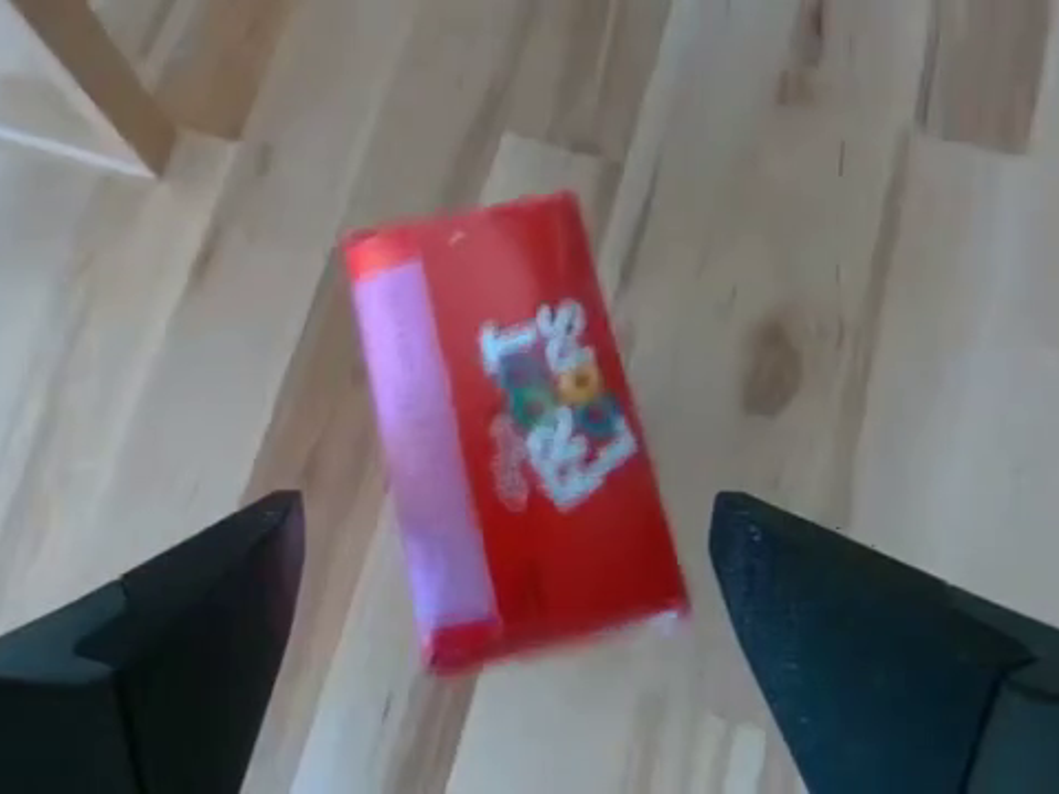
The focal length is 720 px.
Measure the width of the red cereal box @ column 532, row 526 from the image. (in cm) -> About 3.8 cm across.
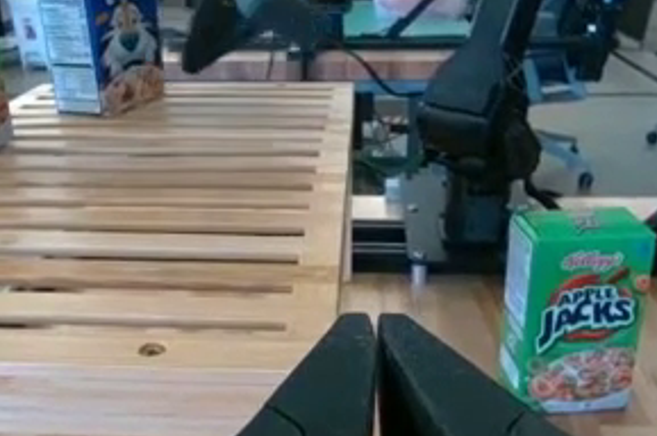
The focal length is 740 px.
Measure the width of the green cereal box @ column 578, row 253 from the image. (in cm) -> About 7.9 cm across.
